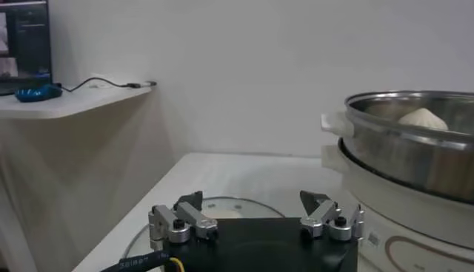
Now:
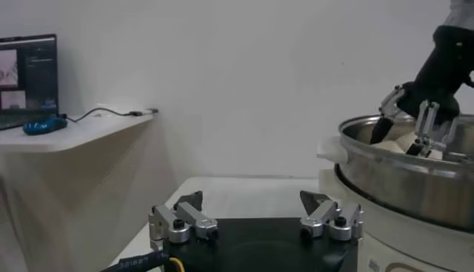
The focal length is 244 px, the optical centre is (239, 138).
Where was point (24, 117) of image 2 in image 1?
[16, 85]
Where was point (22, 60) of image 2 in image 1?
[12, 24]
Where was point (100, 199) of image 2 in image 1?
[96, 173]
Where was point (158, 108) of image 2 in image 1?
[156, 81]
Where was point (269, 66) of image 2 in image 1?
[273, 40]
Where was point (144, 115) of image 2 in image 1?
[142, 87]
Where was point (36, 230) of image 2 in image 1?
[33, 201]
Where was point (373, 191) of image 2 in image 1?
[378, 165]
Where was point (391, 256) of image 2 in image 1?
[393, 230]
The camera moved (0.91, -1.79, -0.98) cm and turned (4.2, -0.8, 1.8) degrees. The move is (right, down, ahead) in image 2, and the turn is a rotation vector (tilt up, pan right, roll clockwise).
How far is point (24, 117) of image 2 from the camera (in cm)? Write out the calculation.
Match in image 1: (16, 85)
Lens distortion: small
With the camera's turn undone = (16, 85) rotated by (-4.2, 0.8, -1.8) degrees = (24, 111)
Parallax in y = 111 − 117 = -6 px, too small to triangulate
Estimated depth ≈ 79.7 cm
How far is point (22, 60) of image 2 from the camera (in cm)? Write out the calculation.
Match in image 1: (12, 24)
Lens distortion: small
With the camera's turn undone = (12, 24) rotated by (-4.2, 0.8, -1.8) degrees = (22, 53)
Parallax in y = 53 − 60 = -7 px, too small to triangulate
Estimated depth ≈ 79.6 cm
